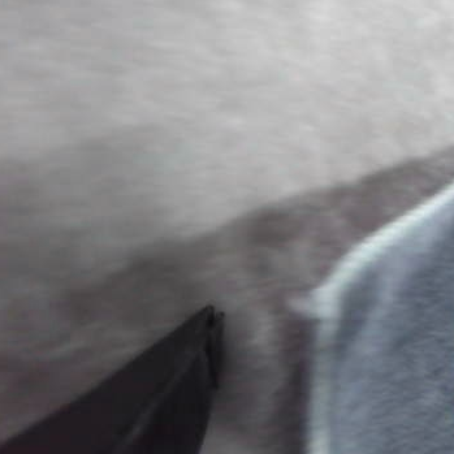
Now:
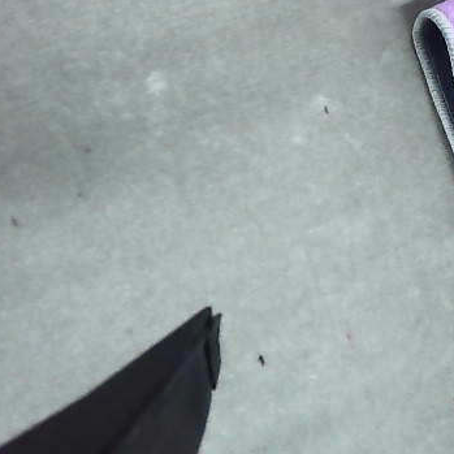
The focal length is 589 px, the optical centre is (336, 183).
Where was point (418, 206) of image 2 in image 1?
out of view
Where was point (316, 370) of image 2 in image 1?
out of view
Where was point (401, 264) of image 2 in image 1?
out of view
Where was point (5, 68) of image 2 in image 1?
out of view
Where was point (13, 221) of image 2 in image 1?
out of view
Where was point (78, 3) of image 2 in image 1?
out of view
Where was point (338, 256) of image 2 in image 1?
out of view
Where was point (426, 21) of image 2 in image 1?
out of view
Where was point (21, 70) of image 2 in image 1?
out of view
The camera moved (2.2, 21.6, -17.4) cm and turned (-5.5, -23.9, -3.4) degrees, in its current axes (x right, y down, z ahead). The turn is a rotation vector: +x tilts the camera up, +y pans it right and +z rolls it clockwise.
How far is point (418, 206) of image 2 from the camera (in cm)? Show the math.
In image 1: out of view, so can't triangulate
Depth by eye ≈ 30.4 cm
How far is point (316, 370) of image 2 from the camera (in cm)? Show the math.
In image 1: out of view, so can't triangulate
Depth by eye ≈ 28.8 cm
